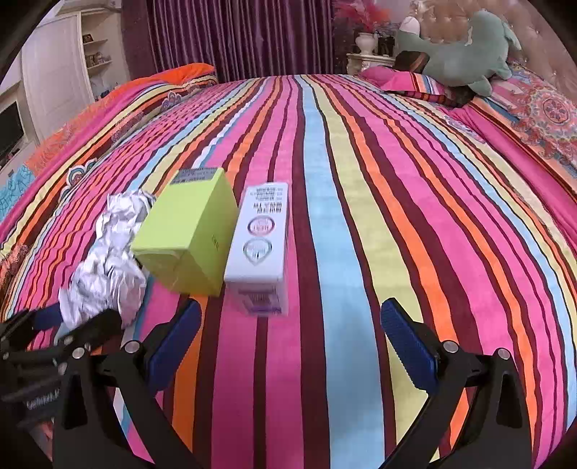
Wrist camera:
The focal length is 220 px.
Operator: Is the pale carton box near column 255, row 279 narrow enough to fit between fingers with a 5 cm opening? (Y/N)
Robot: Y
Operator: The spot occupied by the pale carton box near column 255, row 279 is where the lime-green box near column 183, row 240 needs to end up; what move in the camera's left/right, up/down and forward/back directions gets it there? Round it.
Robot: 4 cm right, then 2 cm down, then 1 cm back
